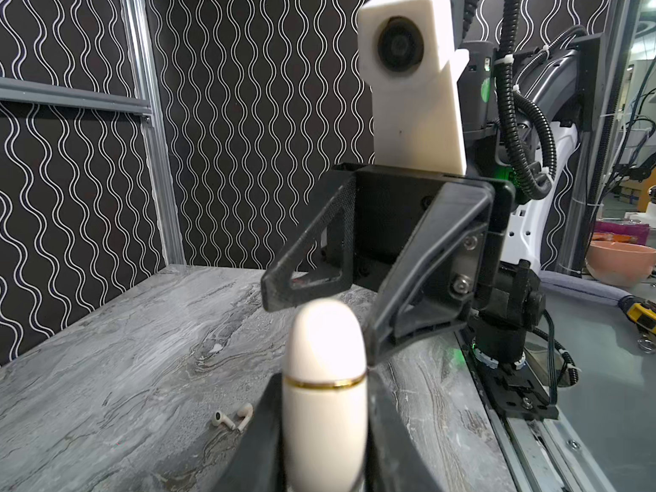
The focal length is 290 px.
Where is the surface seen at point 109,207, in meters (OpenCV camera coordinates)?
(-0.507, -0.085, 0.660)

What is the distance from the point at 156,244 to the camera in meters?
0.801

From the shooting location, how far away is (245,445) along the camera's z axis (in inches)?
2.69

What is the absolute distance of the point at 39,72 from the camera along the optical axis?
19.83 inches

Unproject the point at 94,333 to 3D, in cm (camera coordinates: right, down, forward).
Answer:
(-42.2, 14.6, 52.8)

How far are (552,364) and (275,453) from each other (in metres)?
0.495

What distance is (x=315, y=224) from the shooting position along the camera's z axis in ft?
0.433

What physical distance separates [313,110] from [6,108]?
0.548m

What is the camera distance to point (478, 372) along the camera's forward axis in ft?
1.391

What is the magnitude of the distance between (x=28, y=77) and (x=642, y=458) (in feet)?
3.304

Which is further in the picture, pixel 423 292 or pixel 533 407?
pixel 533 407

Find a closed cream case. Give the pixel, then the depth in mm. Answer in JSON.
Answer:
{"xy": [326, 341], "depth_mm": 72}

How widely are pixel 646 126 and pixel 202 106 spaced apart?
38.83 inches

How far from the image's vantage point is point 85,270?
61.5 centimetres

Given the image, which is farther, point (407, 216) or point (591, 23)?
point (591, 23)

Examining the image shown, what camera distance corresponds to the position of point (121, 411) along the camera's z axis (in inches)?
14.91

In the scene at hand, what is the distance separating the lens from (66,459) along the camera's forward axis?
0.327 metres

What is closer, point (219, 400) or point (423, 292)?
point (423, 292)
